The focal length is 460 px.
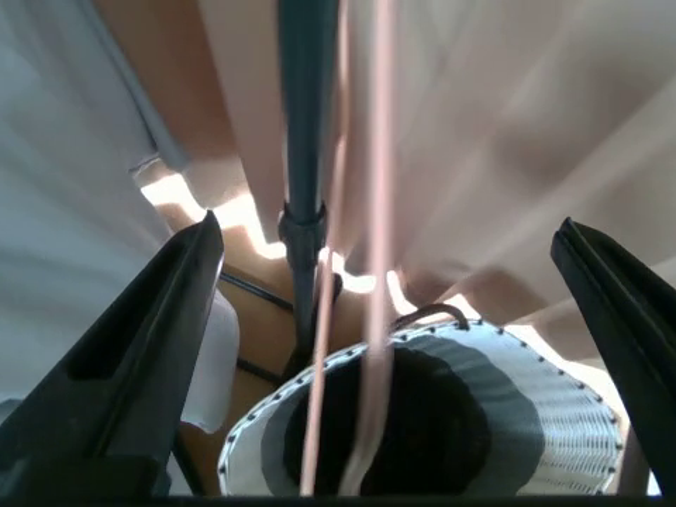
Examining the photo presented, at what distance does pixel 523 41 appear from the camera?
35.4 cm

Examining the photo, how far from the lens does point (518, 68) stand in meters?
0.377

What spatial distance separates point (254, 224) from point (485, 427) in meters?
0.652

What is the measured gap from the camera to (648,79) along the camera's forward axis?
0.341 meters

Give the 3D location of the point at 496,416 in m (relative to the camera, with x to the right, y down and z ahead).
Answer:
(0.296, 0.303, 0.840)

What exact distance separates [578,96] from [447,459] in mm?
741

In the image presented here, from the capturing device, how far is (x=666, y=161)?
410 millimetres

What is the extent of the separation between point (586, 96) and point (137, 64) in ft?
1.660

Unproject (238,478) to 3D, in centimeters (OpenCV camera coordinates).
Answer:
(-12.7, 29.0, 59.5)

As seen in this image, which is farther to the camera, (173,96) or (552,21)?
(173,96)

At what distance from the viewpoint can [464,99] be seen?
1.432 ft

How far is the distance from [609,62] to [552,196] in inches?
7.93

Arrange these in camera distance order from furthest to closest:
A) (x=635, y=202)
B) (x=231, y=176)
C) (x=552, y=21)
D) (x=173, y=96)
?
(x=231, y=176)
(x=173, y=96)
(x=635, y=202)
(x=552, y=21)

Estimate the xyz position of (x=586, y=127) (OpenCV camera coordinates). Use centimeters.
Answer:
(22.6, -11.4, 40.8)

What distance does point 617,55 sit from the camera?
332 millimetres

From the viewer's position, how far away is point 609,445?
614 mm

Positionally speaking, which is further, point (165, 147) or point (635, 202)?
point (165, 147)

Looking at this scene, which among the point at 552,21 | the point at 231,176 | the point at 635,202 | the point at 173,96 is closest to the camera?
the point at 552,21

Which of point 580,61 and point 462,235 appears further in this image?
point 462,235

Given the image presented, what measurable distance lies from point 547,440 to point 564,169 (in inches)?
18.88

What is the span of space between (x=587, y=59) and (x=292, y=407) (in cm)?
59.1

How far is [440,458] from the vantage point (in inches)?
35.23

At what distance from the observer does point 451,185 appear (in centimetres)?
58.6
